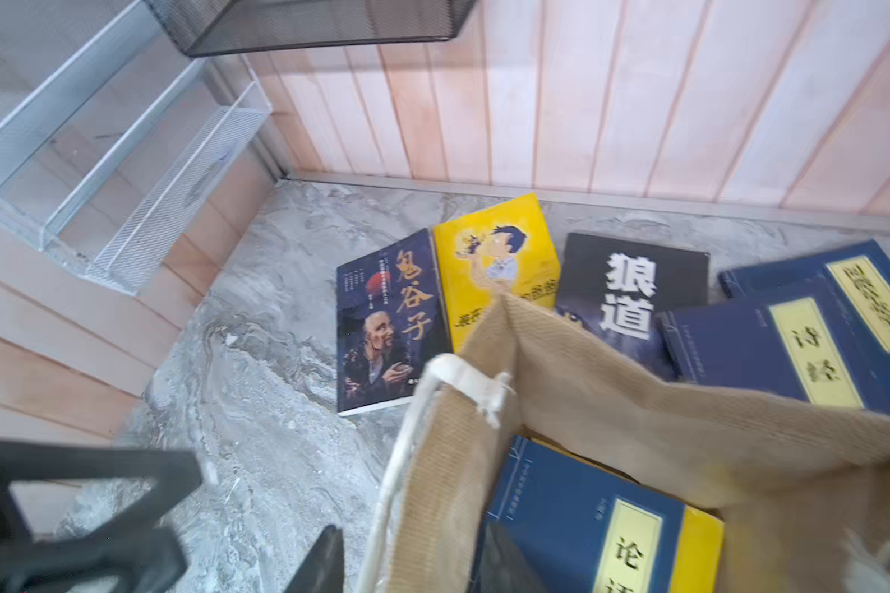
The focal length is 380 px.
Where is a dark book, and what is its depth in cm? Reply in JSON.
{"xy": [390, 304], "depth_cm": 49.6}
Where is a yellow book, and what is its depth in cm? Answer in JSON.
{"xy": [494, 246], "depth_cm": 49.3}
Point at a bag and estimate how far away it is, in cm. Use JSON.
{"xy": [812, 480], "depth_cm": 19.8}
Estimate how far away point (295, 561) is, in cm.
39.8
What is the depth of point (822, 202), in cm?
43.2
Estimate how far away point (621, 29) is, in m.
0.384
